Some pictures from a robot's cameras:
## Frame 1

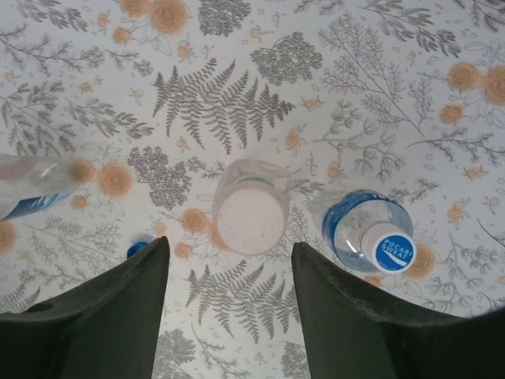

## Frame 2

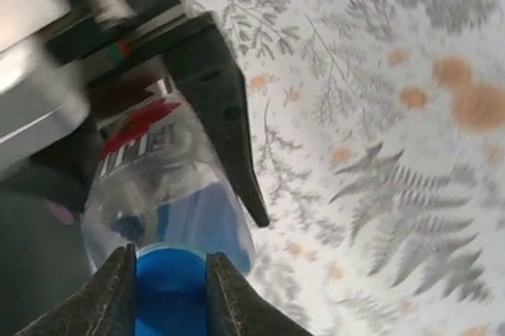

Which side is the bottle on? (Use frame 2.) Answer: left
